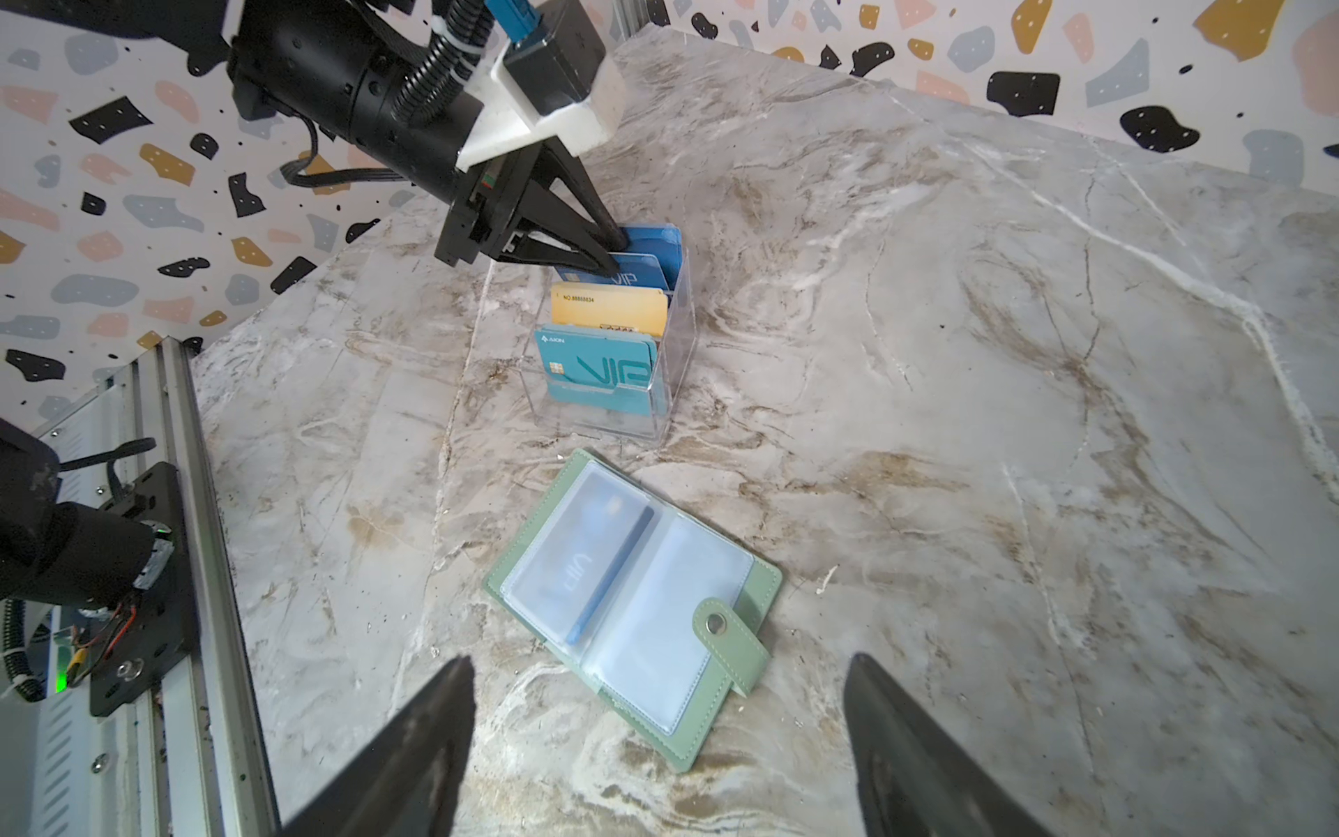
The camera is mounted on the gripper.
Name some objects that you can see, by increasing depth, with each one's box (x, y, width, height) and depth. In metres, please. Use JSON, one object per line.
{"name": "green card wallet", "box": [484, 451, 298, 321], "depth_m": 0.261}
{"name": "clear acrylic card holder", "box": [518, 243, 179, 202], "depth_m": 0.325}

